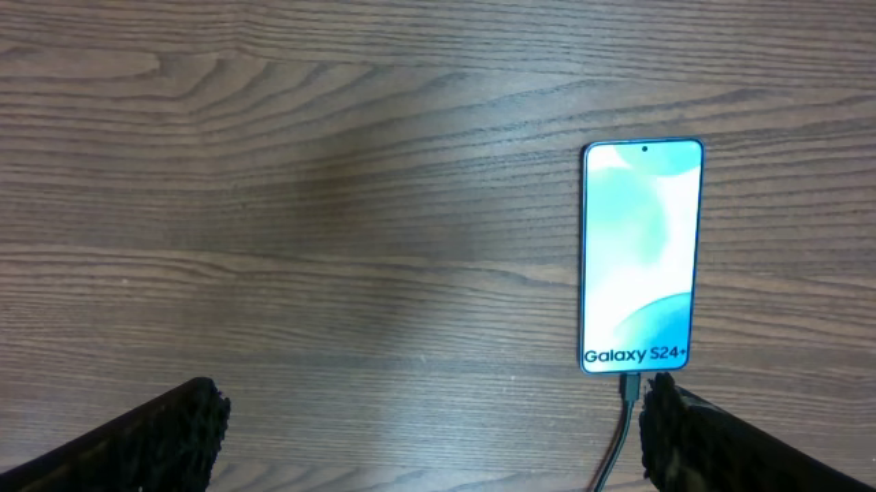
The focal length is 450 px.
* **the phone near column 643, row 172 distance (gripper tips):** 236mm.
